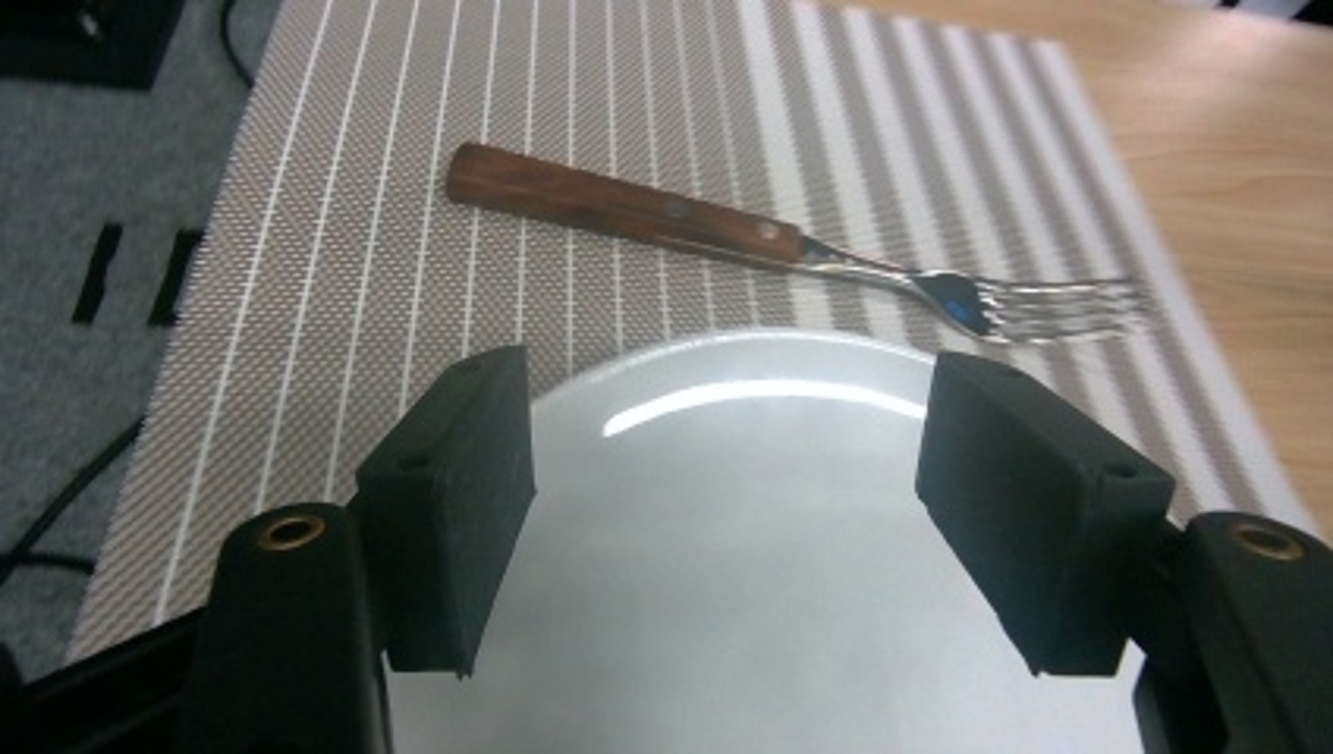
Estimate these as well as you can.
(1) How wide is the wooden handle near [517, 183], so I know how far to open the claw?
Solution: 1.4 centimetres.
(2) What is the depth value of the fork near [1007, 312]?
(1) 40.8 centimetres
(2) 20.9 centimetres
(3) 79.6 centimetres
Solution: 2
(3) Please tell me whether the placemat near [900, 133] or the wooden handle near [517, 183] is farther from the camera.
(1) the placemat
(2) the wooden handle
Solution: 1
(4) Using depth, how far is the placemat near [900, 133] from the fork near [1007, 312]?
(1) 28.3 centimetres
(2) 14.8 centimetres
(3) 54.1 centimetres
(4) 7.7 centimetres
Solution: 4
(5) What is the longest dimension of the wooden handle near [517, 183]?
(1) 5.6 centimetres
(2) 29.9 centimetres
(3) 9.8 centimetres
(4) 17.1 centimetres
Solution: 3
